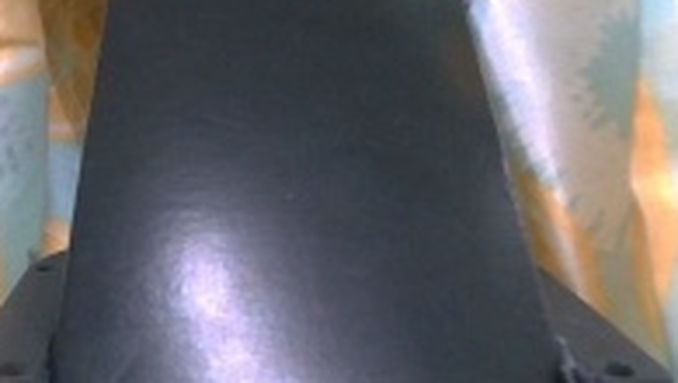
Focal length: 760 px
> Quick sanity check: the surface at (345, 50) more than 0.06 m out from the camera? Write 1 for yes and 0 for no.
1
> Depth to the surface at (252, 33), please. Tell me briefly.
Close to 0.103 m.
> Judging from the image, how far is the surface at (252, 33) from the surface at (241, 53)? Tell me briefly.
Estimated: 0.004 m.
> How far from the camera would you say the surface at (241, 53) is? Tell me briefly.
The depth is 0.100 m.
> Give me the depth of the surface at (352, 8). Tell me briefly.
It's about 0.108 m away.
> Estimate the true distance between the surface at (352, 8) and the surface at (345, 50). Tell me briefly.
Estimated: 0.009 m.
